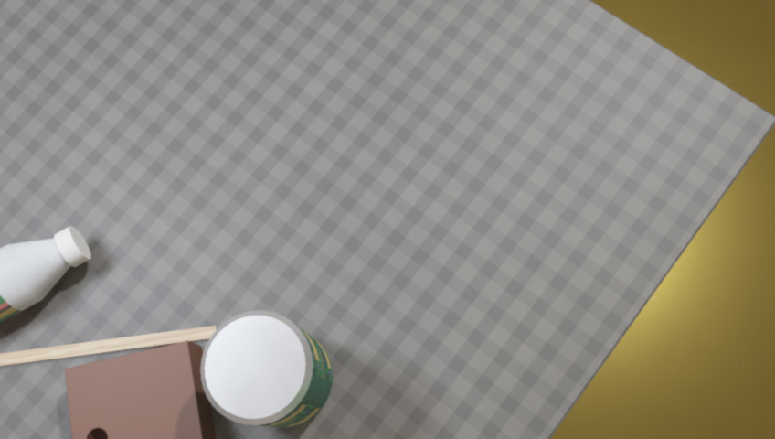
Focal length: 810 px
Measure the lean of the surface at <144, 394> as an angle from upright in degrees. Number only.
90
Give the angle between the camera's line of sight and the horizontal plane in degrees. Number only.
75
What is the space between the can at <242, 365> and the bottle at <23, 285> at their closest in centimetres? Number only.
14.4
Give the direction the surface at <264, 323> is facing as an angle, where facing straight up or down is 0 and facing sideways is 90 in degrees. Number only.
0
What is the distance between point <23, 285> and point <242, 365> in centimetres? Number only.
21.1
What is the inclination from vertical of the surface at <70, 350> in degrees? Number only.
89
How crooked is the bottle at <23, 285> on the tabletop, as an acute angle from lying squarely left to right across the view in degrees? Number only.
29
